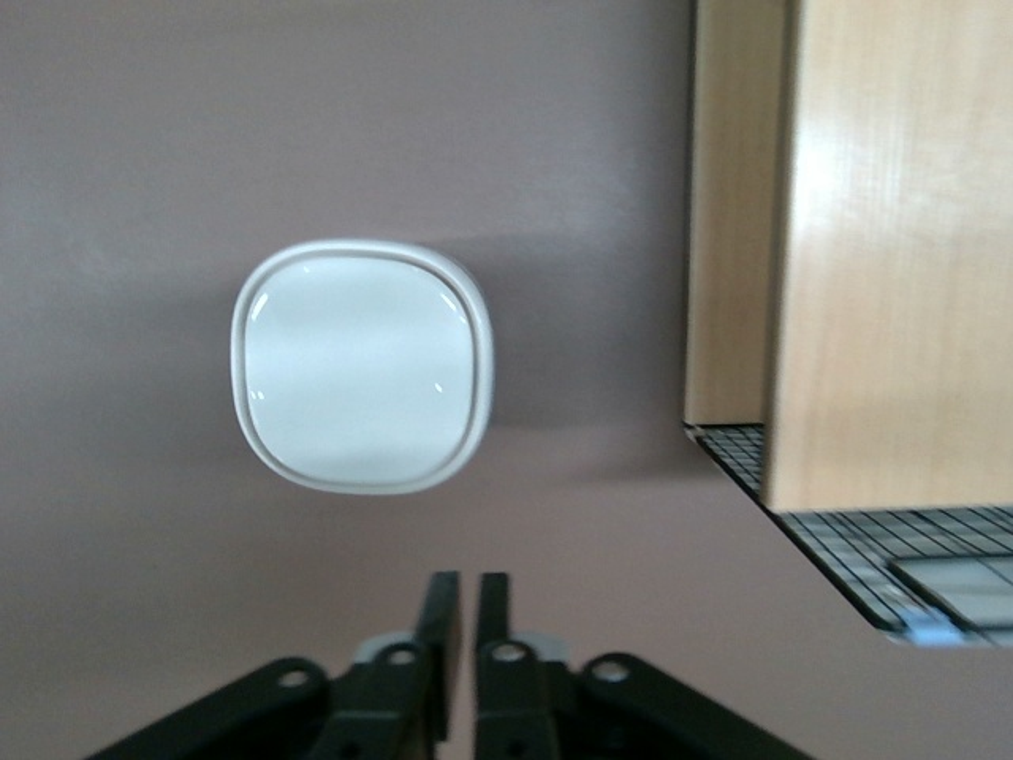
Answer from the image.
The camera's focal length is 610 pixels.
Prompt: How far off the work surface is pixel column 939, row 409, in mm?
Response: 161

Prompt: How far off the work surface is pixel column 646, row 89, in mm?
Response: 0

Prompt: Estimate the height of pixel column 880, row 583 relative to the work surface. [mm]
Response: 222

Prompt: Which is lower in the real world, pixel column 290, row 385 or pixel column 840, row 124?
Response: pixel column 290, row 385

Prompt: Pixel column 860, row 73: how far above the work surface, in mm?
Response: 162

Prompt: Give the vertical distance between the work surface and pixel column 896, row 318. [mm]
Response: 161

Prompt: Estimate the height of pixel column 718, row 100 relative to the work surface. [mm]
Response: 18

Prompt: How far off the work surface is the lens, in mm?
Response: 437

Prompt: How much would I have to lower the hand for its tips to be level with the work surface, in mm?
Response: 297

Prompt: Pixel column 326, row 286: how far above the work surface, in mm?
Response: 138

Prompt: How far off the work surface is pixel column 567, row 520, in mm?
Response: 0

